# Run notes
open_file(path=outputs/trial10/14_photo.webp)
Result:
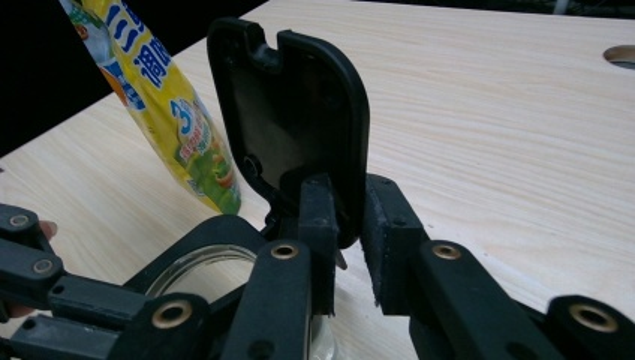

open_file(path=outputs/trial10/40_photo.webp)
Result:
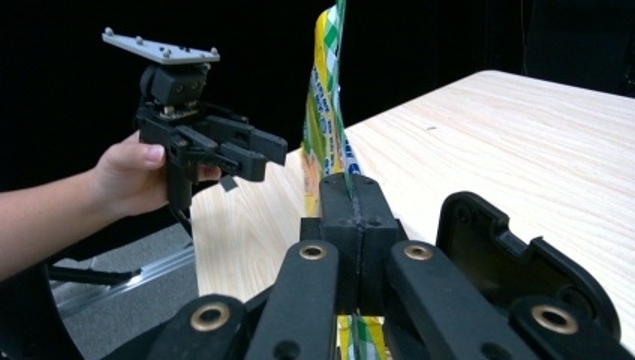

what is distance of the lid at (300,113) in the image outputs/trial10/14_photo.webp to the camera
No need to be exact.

Depth: 0.09 m.

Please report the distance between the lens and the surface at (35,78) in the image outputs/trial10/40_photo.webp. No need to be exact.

I'd say 0.86 m.

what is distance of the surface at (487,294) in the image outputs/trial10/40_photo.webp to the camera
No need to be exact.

I'd say 0.14 m.

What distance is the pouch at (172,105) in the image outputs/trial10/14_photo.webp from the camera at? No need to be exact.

The camera is 0.20 m from the pouch at (172,105) in the image outputs/trial10/14_photo.webp.

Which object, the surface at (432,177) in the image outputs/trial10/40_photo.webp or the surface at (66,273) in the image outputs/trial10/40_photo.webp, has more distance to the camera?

The surface at (66,273) in the image outputs/trial10/40_photo.webp.

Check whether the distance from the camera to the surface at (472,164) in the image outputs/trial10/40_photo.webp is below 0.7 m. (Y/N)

Y

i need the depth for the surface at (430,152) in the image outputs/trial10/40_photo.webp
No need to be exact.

The surface at (430,152) in the image outputs/trial10/40_photo.webp sits about 0.45 m away.

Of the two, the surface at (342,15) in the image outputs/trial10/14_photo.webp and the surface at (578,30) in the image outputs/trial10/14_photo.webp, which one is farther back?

The surface at (342,15) in the image outputs/trial10/14_photo.webp is farther.

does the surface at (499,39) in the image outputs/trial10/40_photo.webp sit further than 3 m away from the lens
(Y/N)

N

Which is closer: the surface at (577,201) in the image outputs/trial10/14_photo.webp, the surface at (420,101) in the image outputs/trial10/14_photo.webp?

That would be the surface at (577,201) in the image outputs/trial10/14_photo.webp.

